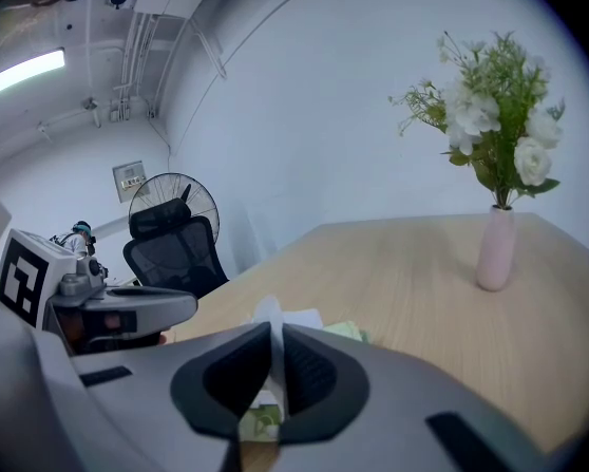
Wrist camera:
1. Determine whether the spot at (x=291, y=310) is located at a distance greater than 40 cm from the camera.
no
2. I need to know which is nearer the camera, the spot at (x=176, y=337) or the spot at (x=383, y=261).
the spot at (x=176, y=337)
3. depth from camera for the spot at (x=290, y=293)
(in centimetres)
32.5 cm
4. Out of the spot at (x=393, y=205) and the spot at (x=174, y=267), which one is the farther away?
the spot at (x=174, y=267)
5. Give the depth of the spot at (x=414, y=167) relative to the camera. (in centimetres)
51.9 cm
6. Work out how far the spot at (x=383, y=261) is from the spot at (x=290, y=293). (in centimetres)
22.4 cm
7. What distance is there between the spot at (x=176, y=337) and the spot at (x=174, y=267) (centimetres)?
63.9 cm
